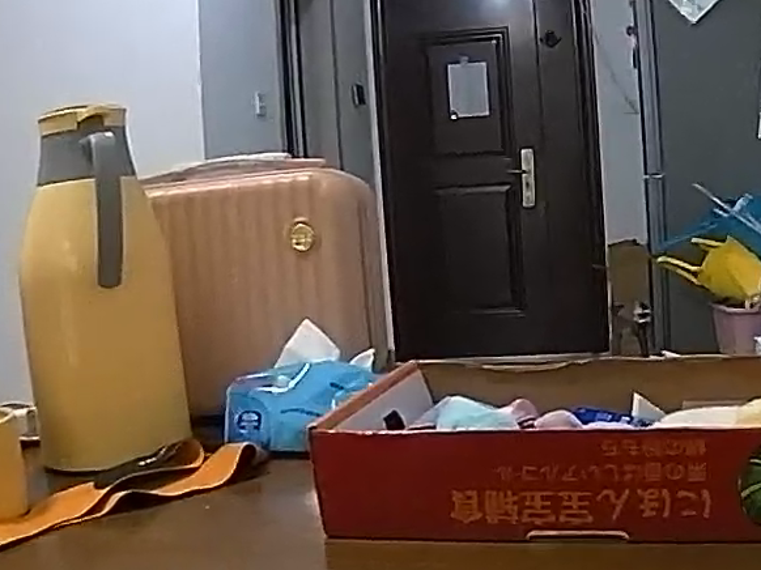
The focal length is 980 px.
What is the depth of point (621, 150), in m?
4.947
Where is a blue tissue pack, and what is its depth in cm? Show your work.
Pixel: (271, 407)
Opposite edges: (297, 365), (302, 452)
Size in the image = sqrt((302 - 297)^2 + (452 - 365)^2) = 87 px
True size: about 7.5 cm
Distance = focal length * true size / size in the image = 980 * 7.5 / 87 = 84.5 cm
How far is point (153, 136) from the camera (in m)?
2.998
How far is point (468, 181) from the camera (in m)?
5.083
